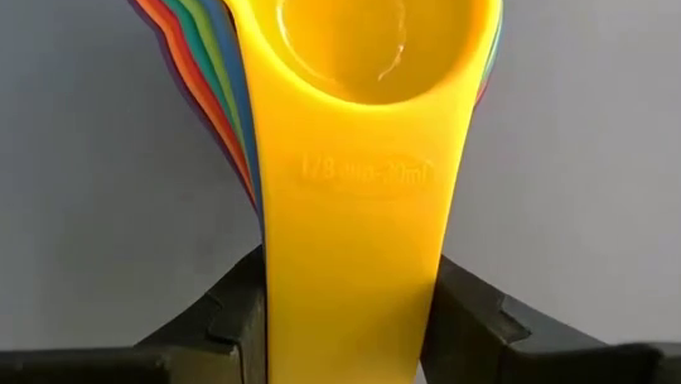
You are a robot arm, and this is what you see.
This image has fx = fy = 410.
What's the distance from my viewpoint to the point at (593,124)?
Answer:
Approximately 0.179 meters.
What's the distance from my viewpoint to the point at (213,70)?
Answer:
Approximately 0.072 meters.
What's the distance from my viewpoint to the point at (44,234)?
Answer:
Approximately 0.123 meters.
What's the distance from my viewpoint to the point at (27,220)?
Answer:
Approximately 0.122 meters.
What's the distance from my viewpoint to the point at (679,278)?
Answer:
Approximately 0.188 meters.
